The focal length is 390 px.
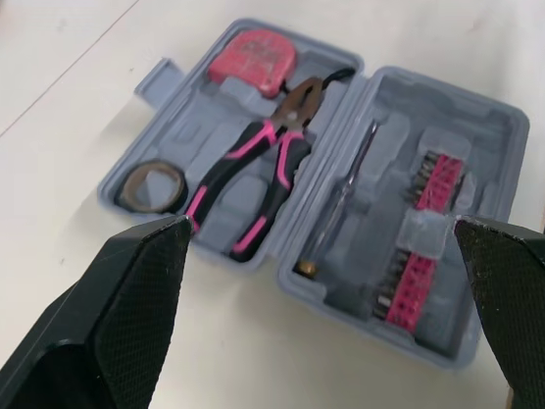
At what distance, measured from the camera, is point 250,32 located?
319 millimetres

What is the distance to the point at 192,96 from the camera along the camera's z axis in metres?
0.300

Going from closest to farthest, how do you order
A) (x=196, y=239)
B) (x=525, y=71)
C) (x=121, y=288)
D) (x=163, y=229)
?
(x=121, y=288) < (x=163, y=229) < (x=196, y=239) < (x=525, y=71)

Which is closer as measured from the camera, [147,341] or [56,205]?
[147,341]

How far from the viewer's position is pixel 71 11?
1.212ft

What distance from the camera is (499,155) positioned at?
27.1 centimetres

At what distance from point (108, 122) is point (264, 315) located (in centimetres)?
19.2

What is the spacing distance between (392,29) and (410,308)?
255 millimetres

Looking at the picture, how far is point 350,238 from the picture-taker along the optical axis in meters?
0.248

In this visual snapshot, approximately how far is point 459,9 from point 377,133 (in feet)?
0.617

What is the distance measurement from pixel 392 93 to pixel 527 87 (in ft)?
0.400

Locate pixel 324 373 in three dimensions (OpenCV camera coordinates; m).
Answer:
(0.030, 0.094, 0.216)

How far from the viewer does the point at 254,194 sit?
0.859 feet

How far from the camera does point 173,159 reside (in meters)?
0.280

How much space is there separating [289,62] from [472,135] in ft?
0.495

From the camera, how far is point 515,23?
1.142 feet

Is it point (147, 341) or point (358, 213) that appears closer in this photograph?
point (147, 341)

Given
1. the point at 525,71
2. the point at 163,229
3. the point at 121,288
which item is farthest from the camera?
the point at 525,71

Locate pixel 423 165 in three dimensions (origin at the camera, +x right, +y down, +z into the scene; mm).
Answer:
(106, -27, 265)

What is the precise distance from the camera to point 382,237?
0.815ft

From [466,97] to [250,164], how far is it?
0.560 ft

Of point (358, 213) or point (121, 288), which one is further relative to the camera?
point (358, 213)

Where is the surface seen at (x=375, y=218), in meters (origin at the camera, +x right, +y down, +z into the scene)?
(0.069, 0.009, 0.254)
